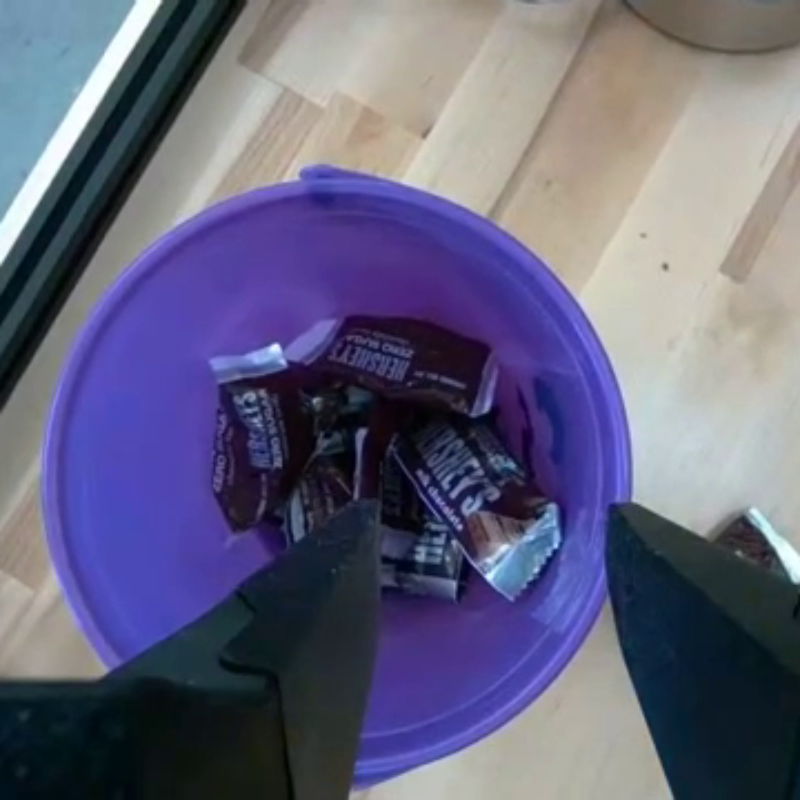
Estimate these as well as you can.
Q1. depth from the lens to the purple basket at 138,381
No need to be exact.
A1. The distance from the camera to the purple basket at 138,381 comes out to 20 cm.

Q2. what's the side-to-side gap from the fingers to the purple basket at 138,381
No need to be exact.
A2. Centering the tool tip on the purple basket at 138,381 calls for a sideways translation of 9 cm left.

